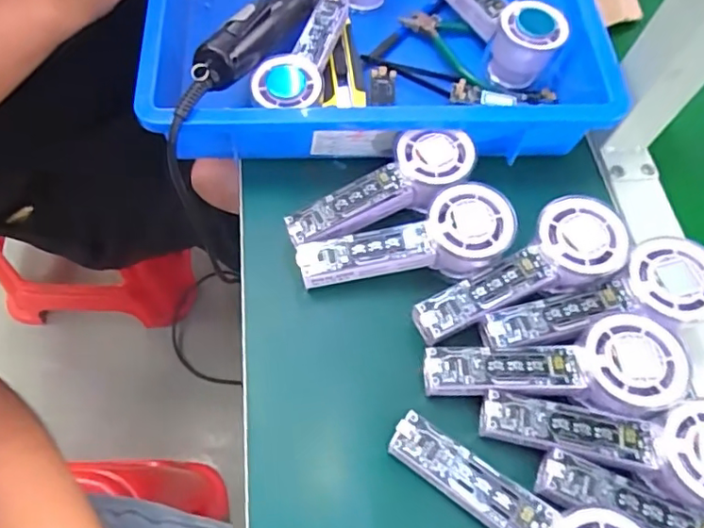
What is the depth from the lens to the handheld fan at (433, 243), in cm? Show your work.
Opposite edges: (305, 289), (513, 208)
Actual size across the view ≈ 15.8 cm
Size in the image = √((513 − 305)² + (289 − 208)²) = 223 px
Focal length ≈ 580 px
Distance = focal length × actual size ÷ size in the image = 580 × 15.8 ÷ 223 = 41.1 cm
